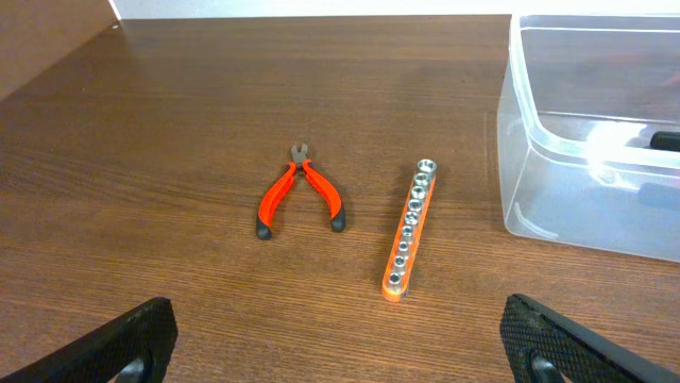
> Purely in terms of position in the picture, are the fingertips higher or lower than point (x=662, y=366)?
The fingertips are higher in the picture.
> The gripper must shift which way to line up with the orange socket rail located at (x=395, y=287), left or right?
The orange socket rail located at (x=395, y=287)? right.
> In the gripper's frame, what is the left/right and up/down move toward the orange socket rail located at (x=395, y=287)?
Shift 1.4 in right and 3.3 in down.
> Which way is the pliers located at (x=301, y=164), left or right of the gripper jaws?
Left, as far as I can tell.
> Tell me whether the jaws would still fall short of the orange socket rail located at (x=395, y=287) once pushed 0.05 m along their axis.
yes
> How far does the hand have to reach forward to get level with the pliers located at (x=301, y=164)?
The pliers located at (x=301, y=164): 9.0 in.
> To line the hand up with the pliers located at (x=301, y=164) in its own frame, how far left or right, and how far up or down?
Go 1.5 in left and 1.8 in down.
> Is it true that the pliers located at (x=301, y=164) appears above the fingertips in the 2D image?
Yes.
